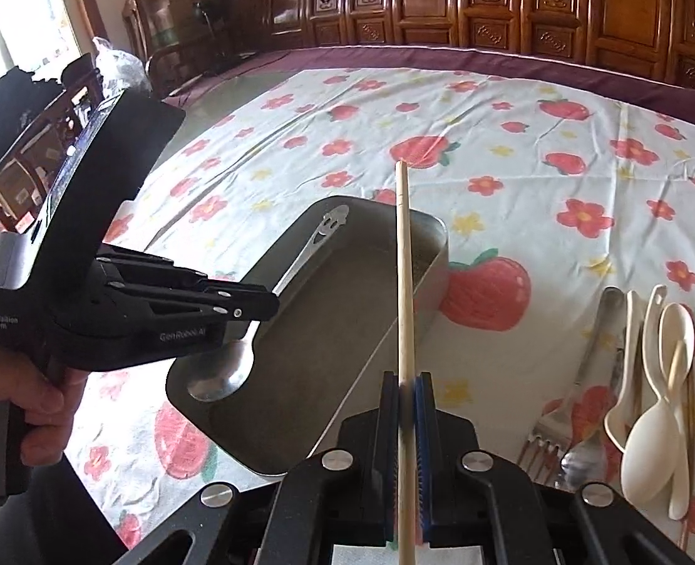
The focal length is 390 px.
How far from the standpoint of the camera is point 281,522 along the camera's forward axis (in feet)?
0.203

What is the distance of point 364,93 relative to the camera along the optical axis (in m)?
0.609

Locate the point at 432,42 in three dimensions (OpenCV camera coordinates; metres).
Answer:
(0.275, -0.865, 1.170)

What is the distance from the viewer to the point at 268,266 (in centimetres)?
29.1

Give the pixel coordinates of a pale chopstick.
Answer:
(406, 307)

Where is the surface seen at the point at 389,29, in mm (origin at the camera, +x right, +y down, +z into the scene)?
(122, -962, 1237)

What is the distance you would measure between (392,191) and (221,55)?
1714 mm

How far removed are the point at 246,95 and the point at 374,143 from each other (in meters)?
0.470

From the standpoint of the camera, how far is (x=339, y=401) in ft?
0.829

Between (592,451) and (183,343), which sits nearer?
(183,343)

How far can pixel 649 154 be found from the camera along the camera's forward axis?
35.8 cm

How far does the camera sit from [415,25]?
46.07 inches

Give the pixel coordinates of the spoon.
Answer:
(308, 250)

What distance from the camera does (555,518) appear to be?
6.0 cm

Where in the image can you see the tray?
[346,369]

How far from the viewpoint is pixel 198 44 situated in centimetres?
150.5

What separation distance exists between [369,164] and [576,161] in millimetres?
246

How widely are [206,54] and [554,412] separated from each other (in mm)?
1975

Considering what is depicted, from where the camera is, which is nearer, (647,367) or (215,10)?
(647,367)

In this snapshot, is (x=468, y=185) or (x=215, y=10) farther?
(x=215, y=10)
